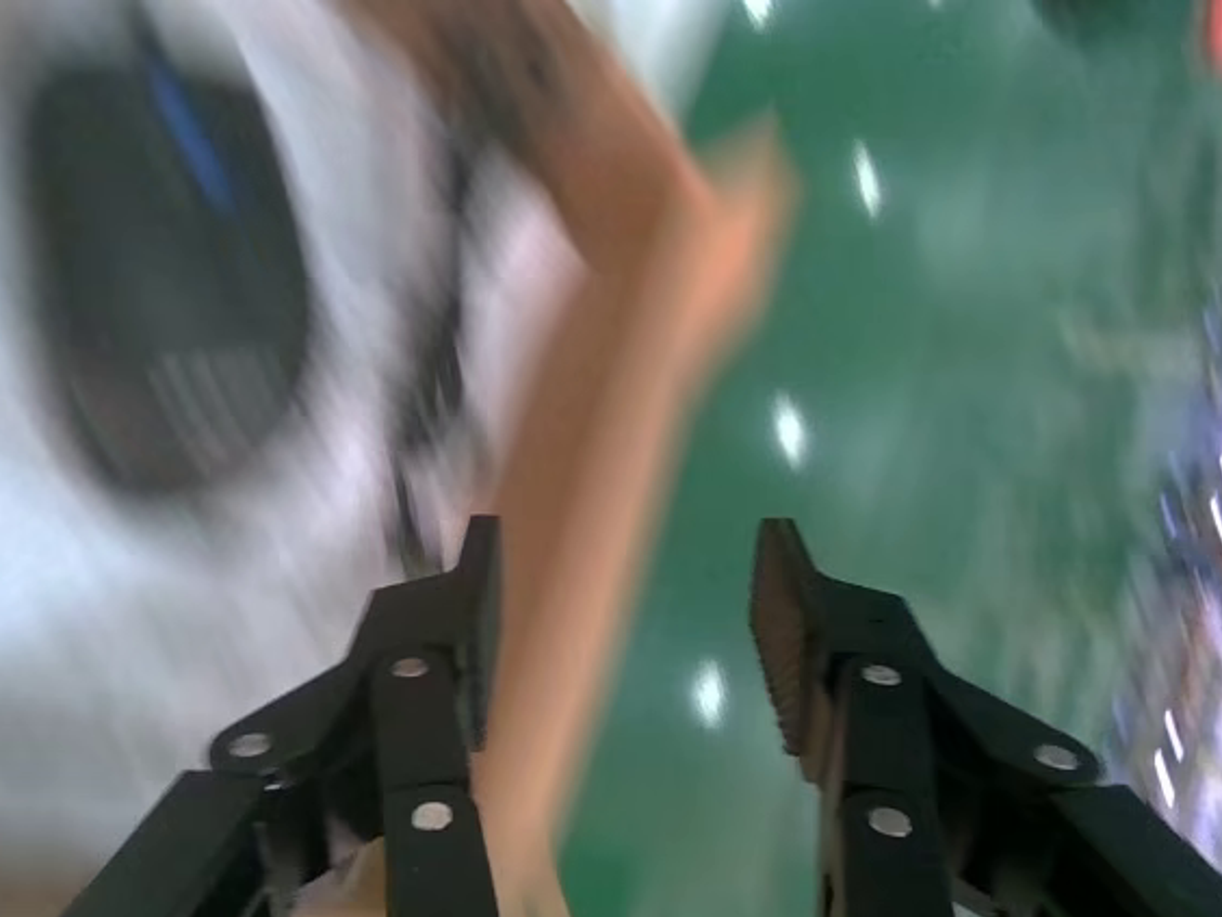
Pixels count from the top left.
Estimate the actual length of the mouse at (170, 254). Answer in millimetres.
90 millimetres
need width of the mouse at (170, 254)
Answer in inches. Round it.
2 inches
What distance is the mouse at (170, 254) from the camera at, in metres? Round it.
0.20 metres
